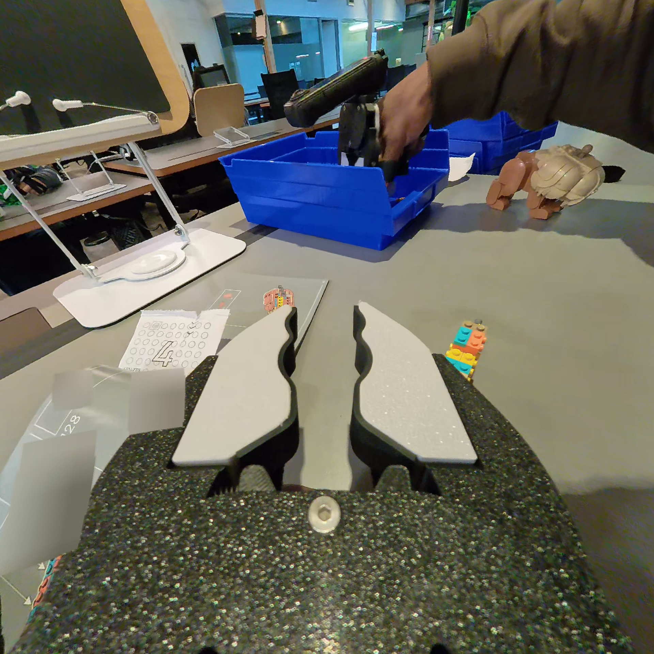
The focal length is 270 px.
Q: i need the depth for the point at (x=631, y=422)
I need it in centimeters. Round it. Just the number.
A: 17
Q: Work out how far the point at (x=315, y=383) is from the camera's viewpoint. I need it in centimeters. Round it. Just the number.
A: 22
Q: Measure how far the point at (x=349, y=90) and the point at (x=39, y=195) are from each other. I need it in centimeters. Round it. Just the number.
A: 192
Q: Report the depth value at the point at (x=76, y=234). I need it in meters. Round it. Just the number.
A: 1.31
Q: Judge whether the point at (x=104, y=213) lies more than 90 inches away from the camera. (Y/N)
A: N
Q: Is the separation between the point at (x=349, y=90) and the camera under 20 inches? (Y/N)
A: Y
